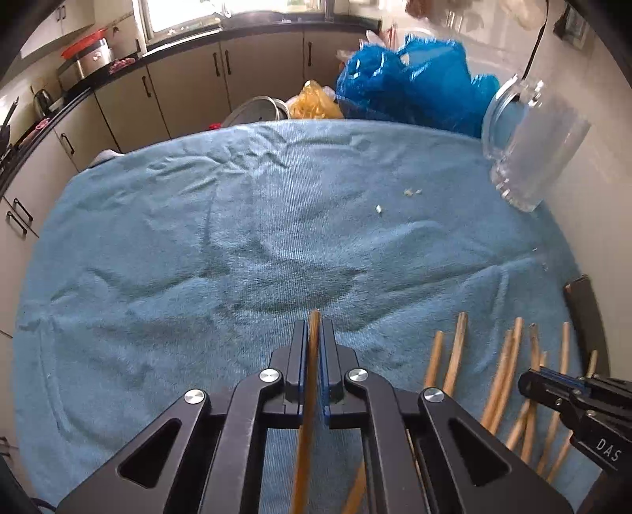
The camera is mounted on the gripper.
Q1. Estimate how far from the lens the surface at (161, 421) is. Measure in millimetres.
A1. I'd say 50 mm.

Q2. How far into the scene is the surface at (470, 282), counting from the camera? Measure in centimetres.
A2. Depth: 15.5 cm.

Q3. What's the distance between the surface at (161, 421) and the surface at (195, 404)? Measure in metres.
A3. Around 0.014 m, point to point.

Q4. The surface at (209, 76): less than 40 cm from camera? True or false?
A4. false

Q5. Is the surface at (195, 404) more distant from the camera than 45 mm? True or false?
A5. true

